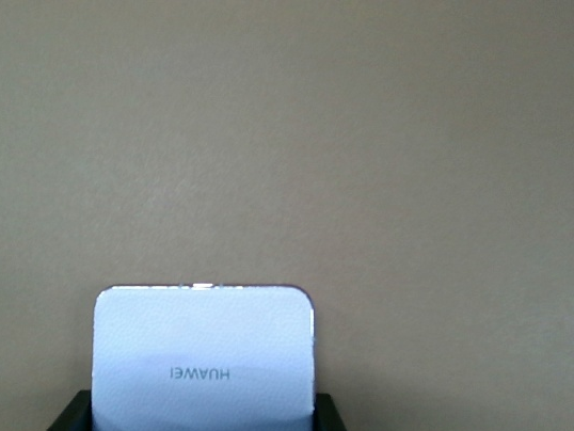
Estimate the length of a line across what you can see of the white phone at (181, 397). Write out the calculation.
True size ~ 7.5 cm
Opposite edges: (92, 397), (314, 397)
Size in the image = 314 - 92 = 222 px
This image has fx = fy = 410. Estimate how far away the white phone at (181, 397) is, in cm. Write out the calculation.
Distance = focal length * true size / size in the image = 410 * 7.5 / 222 = 13.9 cm
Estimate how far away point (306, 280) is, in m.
0.160
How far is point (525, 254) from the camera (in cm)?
16.0
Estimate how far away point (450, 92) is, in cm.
16.8
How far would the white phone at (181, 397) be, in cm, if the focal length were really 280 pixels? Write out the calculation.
Distance = focal length * true size / size in the image = 280 * 7.5 / 222 = 9.5 cm
